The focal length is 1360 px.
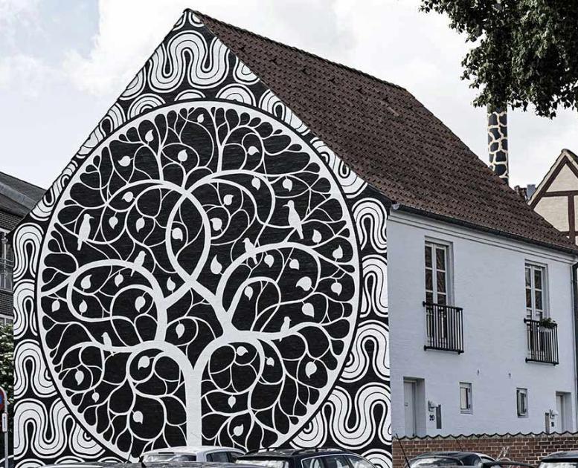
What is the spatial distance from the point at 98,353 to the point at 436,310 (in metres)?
7.61

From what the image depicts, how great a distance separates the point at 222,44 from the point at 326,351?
7.35 meters

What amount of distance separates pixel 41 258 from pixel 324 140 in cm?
753

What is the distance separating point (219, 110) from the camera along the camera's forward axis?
30.2 metres

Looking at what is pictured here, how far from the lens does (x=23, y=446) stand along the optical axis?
102ft

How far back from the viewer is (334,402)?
90.8 ft

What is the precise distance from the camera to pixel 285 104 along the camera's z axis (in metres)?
29.4

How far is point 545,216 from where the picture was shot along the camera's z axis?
56281mm

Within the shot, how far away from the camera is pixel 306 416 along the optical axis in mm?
27938

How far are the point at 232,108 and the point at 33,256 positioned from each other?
606 cm

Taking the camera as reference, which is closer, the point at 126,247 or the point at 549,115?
the point at 549,115

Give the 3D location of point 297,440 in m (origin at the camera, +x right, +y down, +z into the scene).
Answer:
(0.18, 4.25, 27.92)

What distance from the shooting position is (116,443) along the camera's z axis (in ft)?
98.0

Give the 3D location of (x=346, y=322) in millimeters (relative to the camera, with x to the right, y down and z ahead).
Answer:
(1173, 1805, 27875)

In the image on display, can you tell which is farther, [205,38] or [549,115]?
[205,38]

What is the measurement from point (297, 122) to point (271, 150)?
83cm

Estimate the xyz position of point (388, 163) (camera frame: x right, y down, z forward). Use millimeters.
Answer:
(2316, -1633, 31625)

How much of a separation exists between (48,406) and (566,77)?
13.9 m

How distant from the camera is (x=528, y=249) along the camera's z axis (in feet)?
113

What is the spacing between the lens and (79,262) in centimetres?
3117

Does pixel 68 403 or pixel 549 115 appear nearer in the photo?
pixel 549 115
